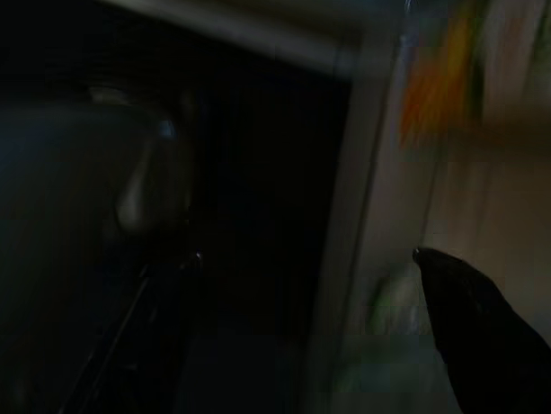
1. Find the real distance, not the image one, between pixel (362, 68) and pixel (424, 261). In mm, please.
479 mm.
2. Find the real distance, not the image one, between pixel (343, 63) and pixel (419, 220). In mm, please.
252 mm.
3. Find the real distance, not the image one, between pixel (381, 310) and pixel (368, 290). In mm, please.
35 mm.
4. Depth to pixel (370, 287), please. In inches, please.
21 in.
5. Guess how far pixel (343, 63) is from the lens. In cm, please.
53 cm.
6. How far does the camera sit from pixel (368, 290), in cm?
53 cm.
